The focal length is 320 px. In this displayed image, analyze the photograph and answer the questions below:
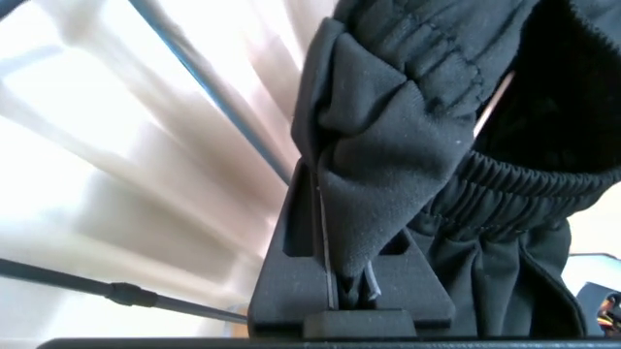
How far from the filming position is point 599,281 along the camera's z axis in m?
0.80

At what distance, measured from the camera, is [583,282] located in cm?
81.2

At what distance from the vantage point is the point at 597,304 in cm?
79.1
